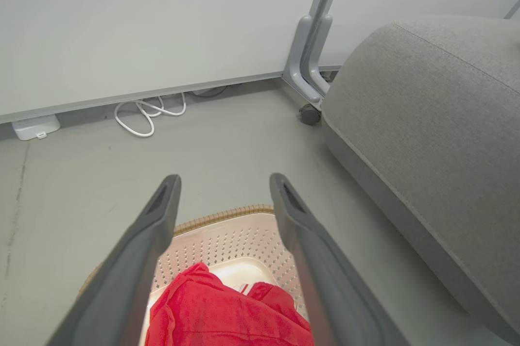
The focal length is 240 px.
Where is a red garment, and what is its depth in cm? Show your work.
Position in the image: (203, 313)
Edges: (154, 304), (293, 304)
Span in the image = 293 - 154 = 139 px
Physical span ≈ 19.8 cm
Distance from the camera = focal length * physical span / span in the image = 240 * 19.8 / 139 = 34.2 cm
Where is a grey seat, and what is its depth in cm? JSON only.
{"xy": [432, 123], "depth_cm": 34.6}
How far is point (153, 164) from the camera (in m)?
0.56
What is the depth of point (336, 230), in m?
0.50
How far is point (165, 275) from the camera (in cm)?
35.2
